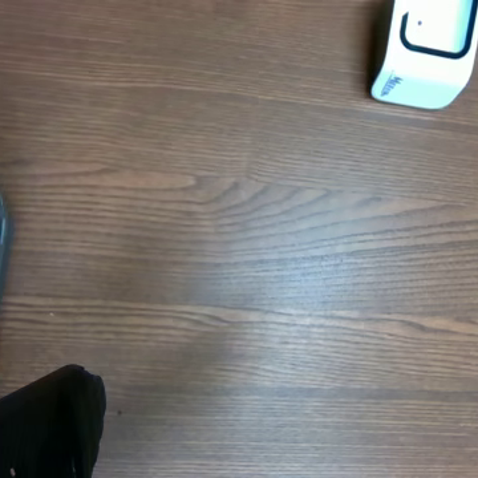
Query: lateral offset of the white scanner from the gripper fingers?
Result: Right by 11.9 cm.
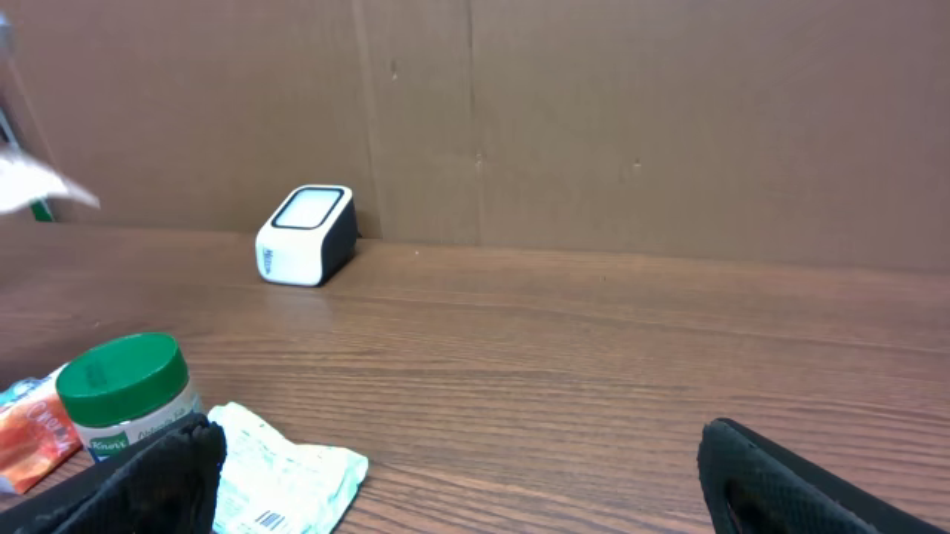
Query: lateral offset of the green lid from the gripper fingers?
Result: Left by 18.7 cm.
